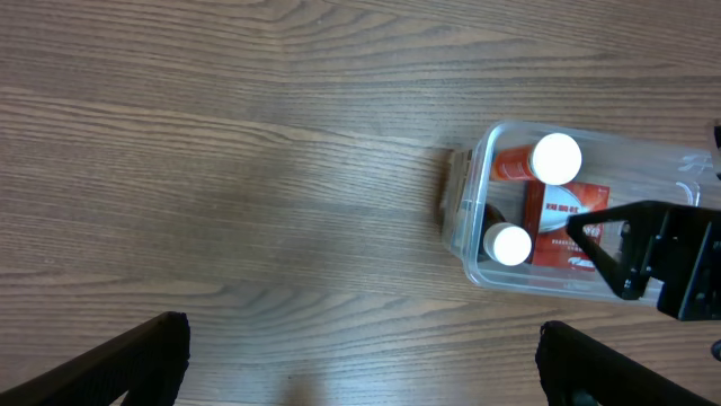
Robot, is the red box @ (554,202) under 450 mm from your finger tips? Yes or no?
yes
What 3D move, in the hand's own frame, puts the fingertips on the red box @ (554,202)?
187 mm to the right; 82 mm down; 248 mm forward
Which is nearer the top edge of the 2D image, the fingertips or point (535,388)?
the fingertips
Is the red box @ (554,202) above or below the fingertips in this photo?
above
